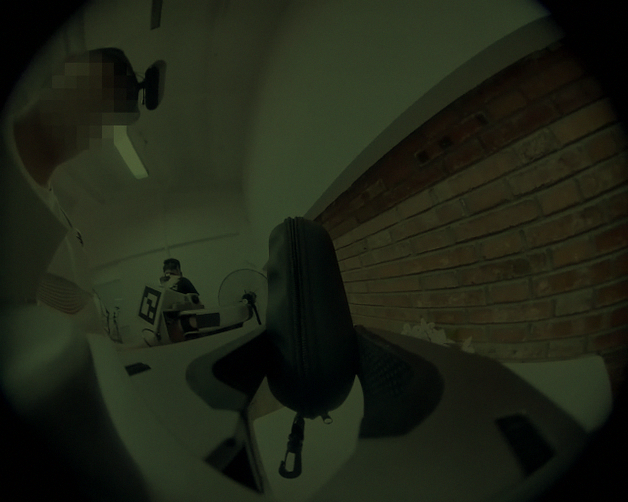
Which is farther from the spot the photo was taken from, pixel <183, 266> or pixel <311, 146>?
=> pixel <183, 266>
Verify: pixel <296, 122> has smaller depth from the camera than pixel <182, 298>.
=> nope
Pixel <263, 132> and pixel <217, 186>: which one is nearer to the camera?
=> pixel <263, 132>
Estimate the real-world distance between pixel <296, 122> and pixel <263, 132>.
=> about 63.8 cm
